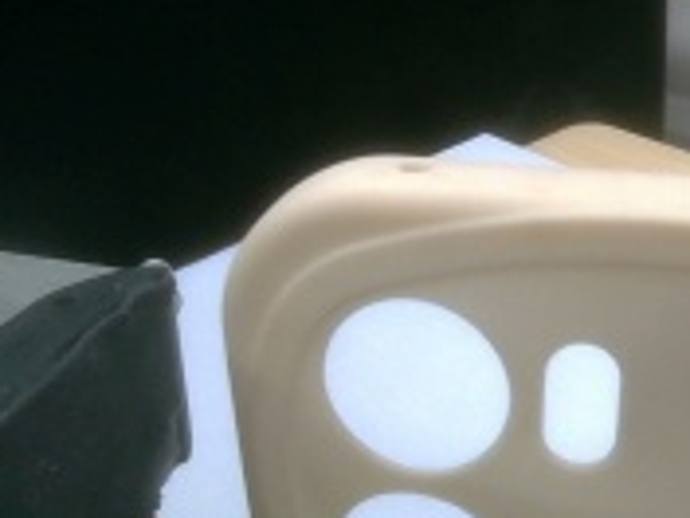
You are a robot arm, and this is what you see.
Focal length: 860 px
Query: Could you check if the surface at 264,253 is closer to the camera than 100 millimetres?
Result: yes
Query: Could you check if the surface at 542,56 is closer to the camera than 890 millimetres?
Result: no
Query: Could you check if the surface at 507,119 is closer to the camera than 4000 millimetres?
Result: yes
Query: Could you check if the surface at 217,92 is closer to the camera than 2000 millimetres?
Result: yes
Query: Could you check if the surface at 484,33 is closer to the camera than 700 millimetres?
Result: no
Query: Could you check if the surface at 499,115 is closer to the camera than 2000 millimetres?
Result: yes
